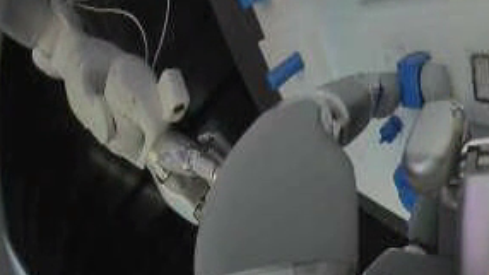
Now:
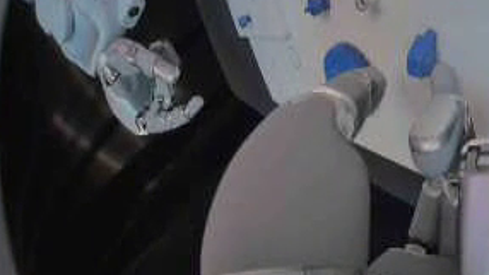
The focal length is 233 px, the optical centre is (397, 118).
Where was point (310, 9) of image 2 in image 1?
[384, 138]
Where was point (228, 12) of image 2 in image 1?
[274, 88]
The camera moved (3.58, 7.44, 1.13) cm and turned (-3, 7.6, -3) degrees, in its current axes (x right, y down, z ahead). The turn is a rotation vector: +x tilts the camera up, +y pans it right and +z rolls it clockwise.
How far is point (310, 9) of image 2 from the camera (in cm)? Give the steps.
In image 1: (384, 138)
Lens distortion: too large to triangulate
Depth ≈ 17.5 cm
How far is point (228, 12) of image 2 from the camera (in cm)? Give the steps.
In image 1: (274, 88)
Lens distortion: too large to triangulate
Depth ≈ 32.4 cm
